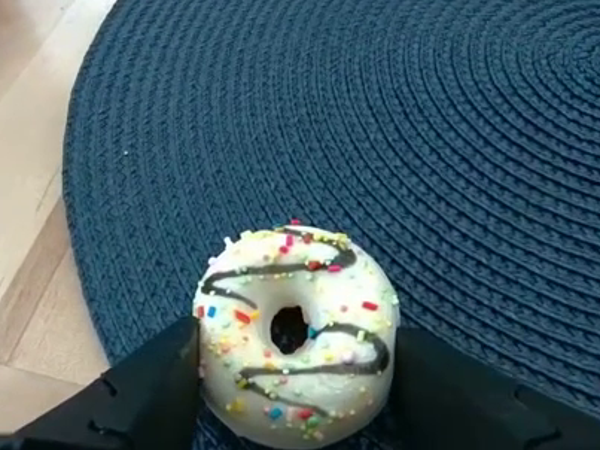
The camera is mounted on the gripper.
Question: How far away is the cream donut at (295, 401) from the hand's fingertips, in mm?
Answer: 19

